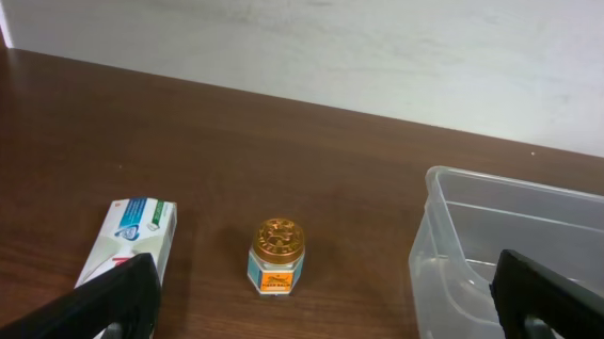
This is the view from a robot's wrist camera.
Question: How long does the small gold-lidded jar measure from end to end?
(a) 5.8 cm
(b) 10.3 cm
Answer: (a)

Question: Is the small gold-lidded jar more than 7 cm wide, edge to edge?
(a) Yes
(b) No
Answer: (b)

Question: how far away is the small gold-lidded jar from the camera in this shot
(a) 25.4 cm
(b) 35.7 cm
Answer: (a)

